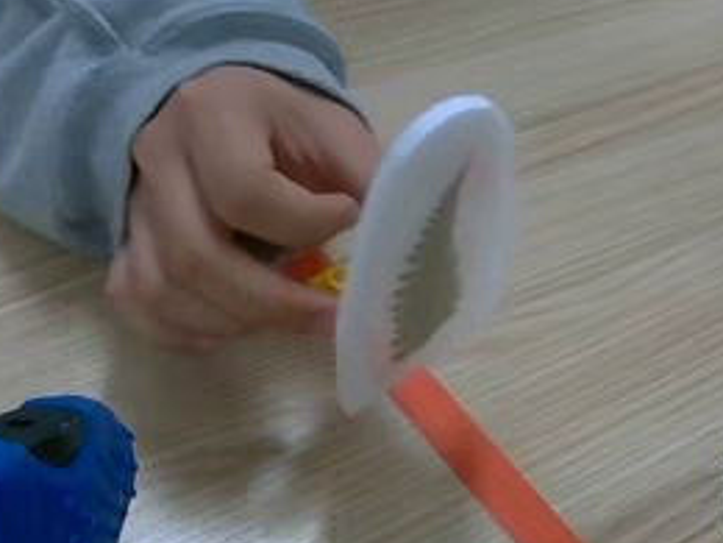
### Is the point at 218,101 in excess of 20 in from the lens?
no

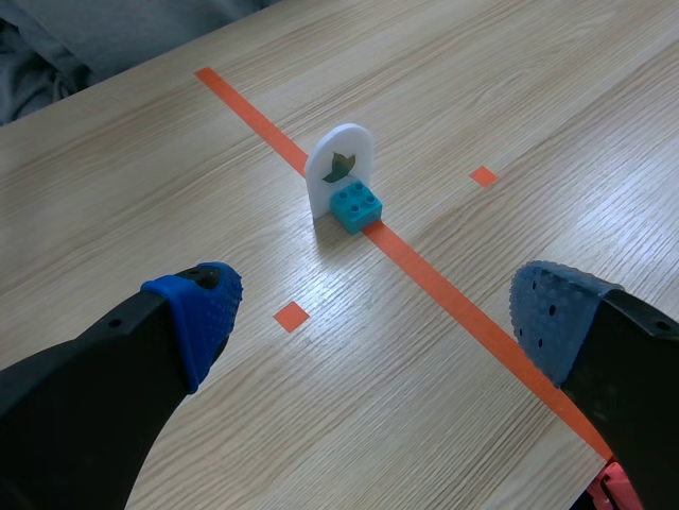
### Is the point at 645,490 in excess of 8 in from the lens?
no

